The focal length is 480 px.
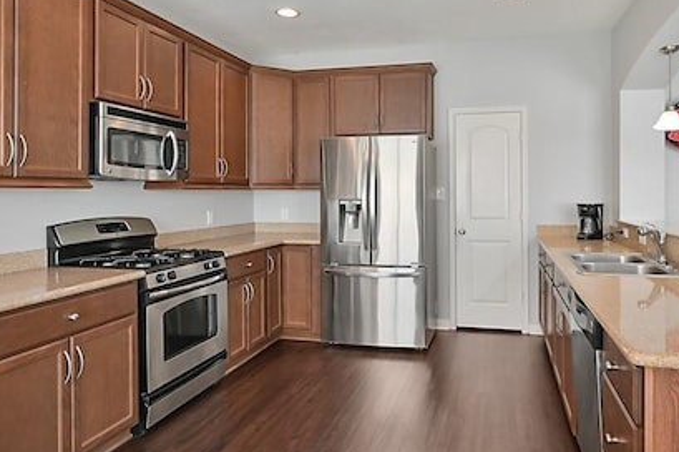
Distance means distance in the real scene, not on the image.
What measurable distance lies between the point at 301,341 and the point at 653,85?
11.7 ft

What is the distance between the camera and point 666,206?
11.7 feet

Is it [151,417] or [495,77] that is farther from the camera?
[495,77]

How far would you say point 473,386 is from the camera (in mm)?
3203

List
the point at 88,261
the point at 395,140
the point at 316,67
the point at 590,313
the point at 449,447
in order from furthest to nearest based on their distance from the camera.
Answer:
the point at 316,67 → the point at 395,140 → the point at 88,261 → the point at 449,447 → the point at 590,313

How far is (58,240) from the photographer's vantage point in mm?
2969

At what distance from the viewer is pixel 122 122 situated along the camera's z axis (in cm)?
295

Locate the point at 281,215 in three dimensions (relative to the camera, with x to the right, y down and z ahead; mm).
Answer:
(-566, -122, 5039)

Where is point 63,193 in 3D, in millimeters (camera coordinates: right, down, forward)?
(-1607, -203, 3067)

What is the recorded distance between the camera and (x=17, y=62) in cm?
240

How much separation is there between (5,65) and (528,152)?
372 cm

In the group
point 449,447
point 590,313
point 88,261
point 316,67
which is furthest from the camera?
point 316,67

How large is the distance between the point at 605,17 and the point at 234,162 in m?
3.31

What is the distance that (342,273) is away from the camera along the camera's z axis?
4.12 metres

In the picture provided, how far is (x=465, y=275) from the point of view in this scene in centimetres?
445

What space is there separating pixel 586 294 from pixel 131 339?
90.3 inches

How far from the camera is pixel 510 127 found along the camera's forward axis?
4.24 m

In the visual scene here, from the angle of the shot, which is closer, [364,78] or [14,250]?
[14,250]

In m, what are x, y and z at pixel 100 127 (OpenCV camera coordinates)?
(-1.30, -0.55, 2.81)

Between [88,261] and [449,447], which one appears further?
[88,261]

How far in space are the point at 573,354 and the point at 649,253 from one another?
1.17 meters

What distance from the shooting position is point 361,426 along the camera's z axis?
277 centimetres

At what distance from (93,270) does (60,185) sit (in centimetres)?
48
